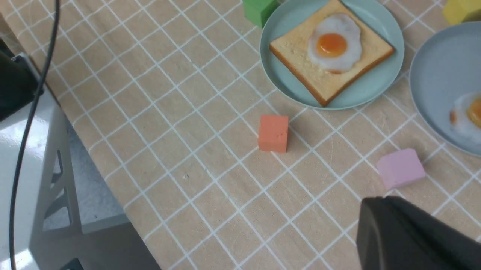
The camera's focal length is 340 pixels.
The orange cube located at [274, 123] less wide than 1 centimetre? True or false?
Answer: false
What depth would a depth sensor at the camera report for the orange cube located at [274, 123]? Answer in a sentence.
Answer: The z-distance from the camera to the orange cube located at [274, 123] is 40.9 centimetres.
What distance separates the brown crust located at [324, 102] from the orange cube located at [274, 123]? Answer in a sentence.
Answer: In the real scene, the brown crust located at [324, 102] and the orange cube located at [274, 123] are separated by 7.4 centimetres, point to point.
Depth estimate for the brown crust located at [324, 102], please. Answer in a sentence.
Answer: In this image, the depth of the brown crust located at [324, 102] is roughly 43.1 centimetres.
